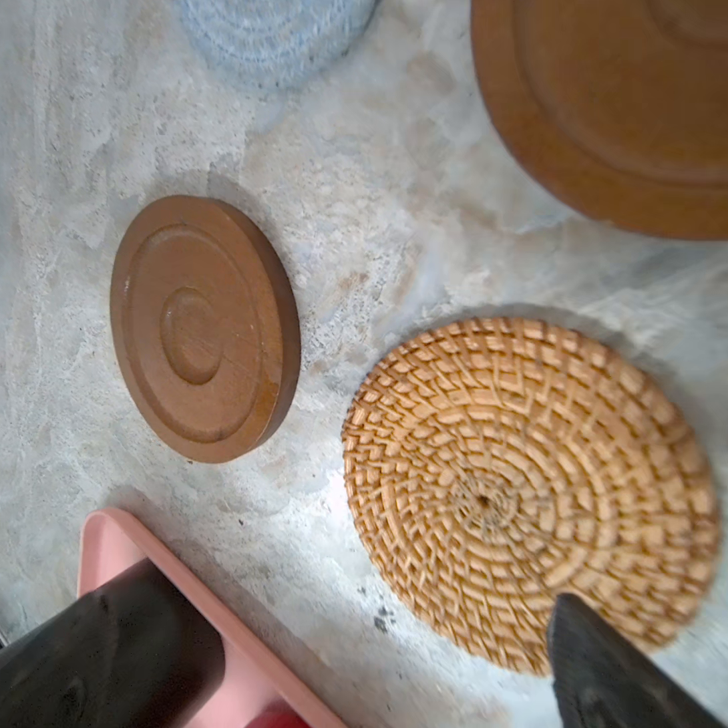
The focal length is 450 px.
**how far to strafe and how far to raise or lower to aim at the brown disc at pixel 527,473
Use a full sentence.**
Depth aside, aligning with the brown disc at pixel 527,473 needs a move of 6.3 centimeters right and 0.1 centimeters up.

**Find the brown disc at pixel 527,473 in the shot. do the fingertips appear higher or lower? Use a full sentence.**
In the shot, the fingertips appear lower than the brown disc at pixel 527,473.

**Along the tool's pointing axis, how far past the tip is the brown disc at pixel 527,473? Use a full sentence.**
In the pointing direction, the distance still to close between the jaws and the brown disc at pixel 527,473 is 4.3 centimeters.

